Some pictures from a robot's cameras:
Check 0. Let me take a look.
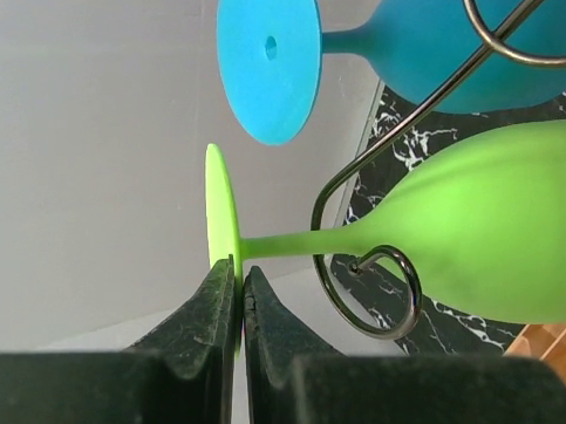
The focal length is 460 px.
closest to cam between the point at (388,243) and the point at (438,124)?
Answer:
the point at (388,243)
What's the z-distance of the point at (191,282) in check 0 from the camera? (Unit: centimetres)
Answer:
67.4 cm
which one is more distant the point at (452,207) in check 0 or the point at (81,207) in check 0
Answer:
the point at (81,207) in check 0
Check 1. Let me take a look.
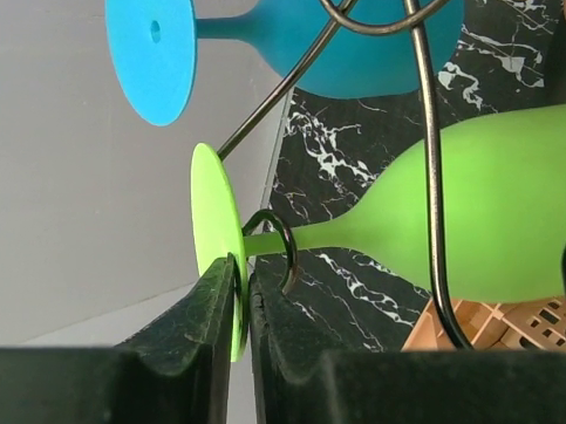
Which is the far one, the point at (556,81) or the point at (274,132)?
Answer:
the point at (274,132)
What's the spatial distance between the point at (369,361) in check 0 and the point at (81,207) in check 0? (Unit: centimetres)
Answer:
53.8 cm
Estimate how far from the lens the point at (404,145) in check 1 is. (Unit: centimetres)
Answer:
50.4 cm
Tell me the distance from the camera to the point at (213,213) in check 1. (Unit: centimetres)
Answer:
15.7 cm
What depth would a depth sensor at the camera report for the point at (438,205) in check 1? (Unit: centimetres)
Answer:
12.1 cm
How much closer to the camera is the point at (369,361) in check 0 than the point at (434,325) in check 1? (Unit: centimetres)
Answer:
42.9 cm
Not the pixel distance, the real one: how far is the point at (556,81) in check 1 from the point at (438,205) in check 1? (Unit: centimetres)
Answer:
32.3 cm
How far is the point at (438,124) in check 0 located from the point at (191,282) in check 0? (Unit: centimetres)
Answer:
39.8 cm
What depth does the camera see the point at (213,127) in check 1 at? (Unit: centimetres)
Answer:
60.7 cm
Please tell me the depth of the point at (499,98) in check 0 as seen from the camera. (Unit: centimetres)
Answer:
22.9 cm
